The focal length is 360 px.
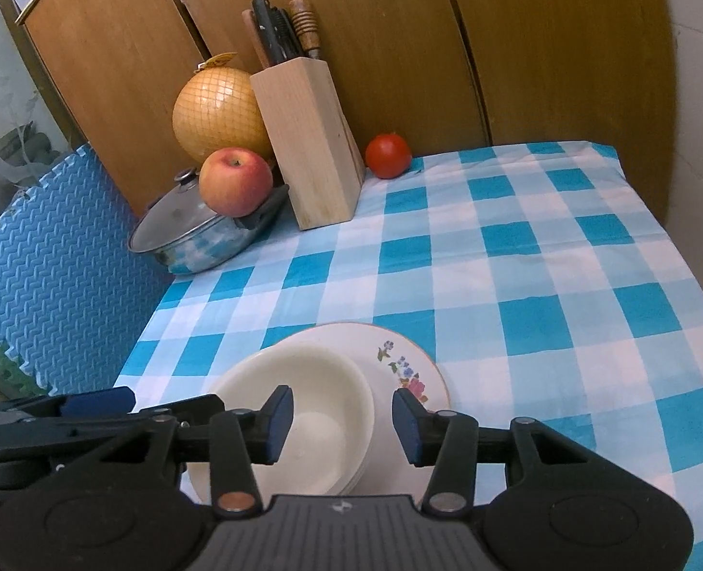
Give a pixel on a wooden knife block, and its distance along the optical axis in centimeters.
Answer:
[309, 141], 40.9 centimeters

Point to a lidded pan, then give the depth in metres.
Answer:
[194,233], 0.413 metres

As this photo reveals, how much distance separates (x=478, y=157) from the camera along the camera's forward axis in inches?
19.20

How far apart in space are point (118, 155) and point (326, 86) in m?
0.507

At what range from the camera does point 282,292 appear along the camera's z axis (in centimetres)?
39.3

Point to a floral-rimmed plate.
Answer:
(401, 358)

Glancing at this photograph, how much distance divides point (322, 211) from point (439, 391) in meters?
0.304

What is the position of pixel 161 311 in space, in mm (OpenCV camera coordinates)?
(-266, 33, 456)

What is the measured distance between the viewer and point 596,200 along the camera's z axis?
34.3 centimetres

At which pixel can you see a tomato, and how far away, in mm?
(387,156), 486 mm

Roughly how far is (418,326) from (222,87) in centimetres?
37.4

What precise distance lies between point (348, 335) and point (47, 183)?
75.6cm

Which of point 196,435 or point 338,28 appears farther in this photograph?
point 338,28

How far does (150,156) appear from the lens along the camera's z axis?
62.3 centimetres

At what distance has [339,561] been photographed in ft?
0.131

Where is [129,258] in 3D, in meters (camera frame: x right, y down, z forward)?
(-0.571, -0.079, 0.804)

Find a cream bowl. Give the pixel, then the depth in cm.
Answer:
(324,387), 21.8 cm

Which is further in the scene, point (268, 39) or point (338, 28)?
point (338, 28)

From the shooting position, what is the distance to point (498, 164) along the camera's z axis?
46.0 centimetres

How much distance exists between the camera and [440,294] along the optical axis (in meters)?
0.316

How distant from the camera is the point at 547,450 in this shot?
0.237ft

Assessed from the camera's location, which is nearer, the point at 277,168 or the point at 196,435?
the point at 196,435
